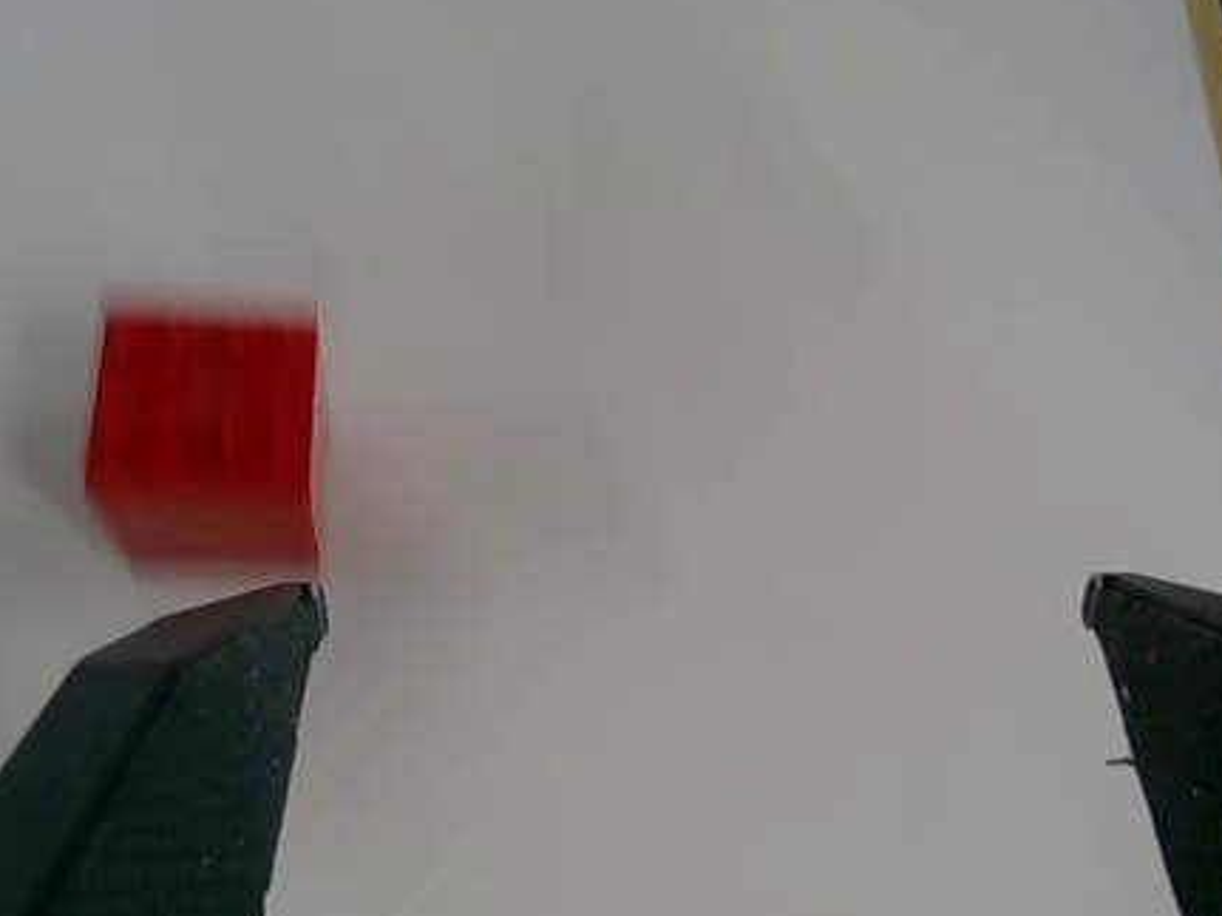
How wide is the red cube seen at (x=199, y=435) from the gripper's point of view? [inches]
1.3 inches
